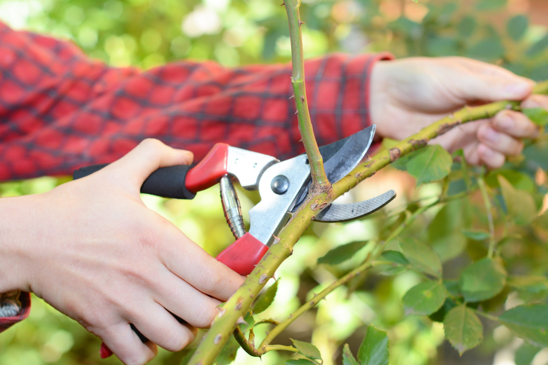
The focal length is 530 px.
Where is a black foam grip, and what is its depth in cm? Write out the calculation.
Location: (154, 181)
Edges: (74, 171), (195, 194)
Size in pixels = √((195 - 74)² + (194 - 171)²) = 123 px
True size ≈ 7.6 cm
Distance = focal length × true size / size in pixels = 530 × 7.6 / 123 = 32.7 cm
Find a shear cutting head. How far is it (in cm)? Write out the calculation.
Location: (297, 183)
Edges: (250, 215), (372, 138)
Size in pixels = √((372 - 250)² + (215 - 138)²) = 144 px
True size ≈ 8.6 cm
Distance = focal length × true size / size in pixels = 530 × 8.6 / 144 = 31.7 cm
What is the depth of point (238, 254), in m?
0.303
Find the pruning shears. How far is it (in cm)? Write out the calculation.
Location: (270, 189)
Edges: (75, 178), (393, 191)
Size in pixels = √((393 - 75)² + (191 - 178)²) = 318 px
True size ≈ 19.2 cm
Distance = focal length × true size / size in pixels = 530 × 19.2 / 318 = 32.0 cm
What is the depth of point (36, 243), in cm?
29.5
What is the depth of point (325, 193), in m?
0.277
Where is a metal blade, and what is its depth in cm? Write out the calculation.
Location: (354, 208)
Edges: (314, 220), (395, 197)
Size in pixels = √((395 - 314)² + (220 - 197)²) = 84 px
True size ≈ 4.8 cm
Distance = focal length × true size / size in pixels = 530 × 4.8 / 84 = 30.3 cm
